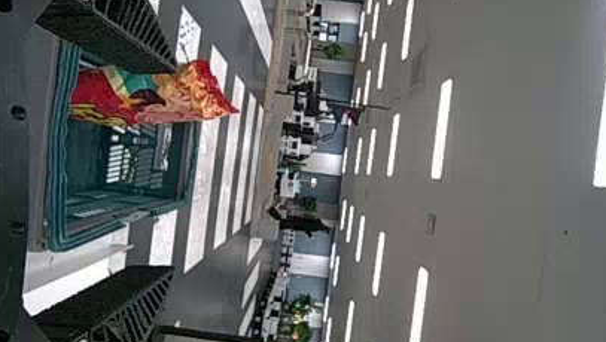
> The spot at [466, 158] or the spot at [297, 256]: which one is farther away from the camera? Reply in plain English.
Depth comparison of the spot at [466, 158] and the spot at [297, 256]: the farther is the spot at [297, 256].
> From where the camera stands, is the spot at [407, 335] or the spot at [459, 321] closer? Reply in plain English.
Between the spot at [407, 335] and the spot at [459, 321], the lens is nearest to the spot at [459, 321].
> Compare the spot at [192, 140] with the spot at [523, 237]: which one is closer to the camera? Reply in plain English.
From the camera's viewpoint, the closer of the spot at [192, 140] and the spot at [523, 237] is the spot at [192, 140].
